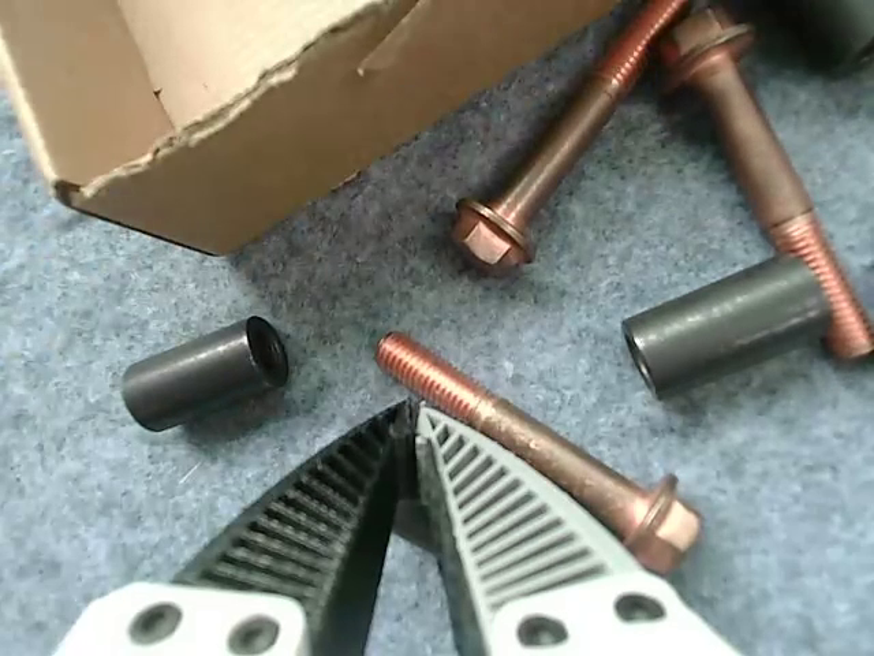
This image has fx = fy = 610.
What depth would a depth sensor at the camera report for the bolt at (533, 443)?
About 127 mm.
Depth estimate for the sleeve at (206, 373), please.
The sleeve at (206, 373) sits about 137 mm away.
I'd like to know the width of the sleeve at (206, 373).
I'd put it at 17 mm.
